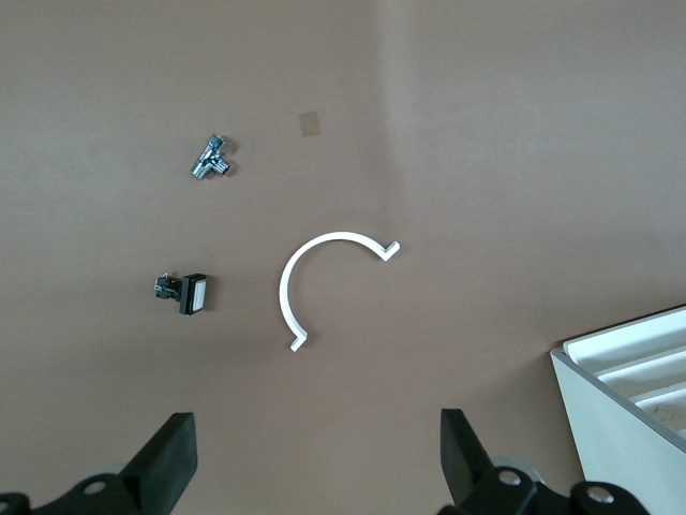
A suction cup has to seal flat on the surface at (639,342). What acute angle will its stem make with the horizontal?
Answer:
80°
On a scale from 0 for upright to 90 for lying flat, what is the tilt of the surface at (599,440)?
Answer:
1°
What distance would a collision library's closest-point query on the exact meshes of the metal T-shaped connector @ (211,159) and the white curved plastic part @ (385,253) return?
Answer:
5.4 inches
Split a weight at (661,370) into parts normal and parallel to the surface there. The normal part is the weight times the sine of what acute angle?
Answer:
15°
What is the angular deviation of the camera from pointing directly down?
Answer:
8°
